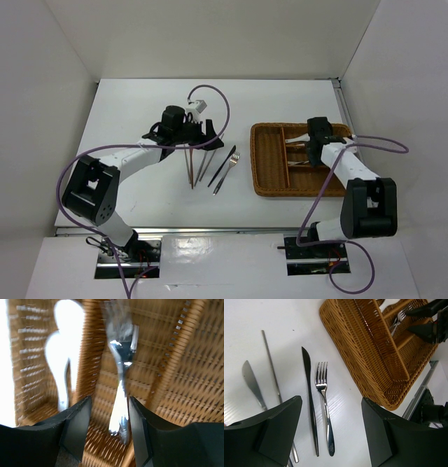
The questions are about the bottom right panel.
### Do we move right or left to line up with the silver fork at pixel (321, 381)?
left

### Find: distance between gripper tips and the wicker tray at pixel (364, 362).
about 150 mm

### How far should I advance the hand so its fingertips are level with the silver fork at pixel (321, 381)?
about 101 mm

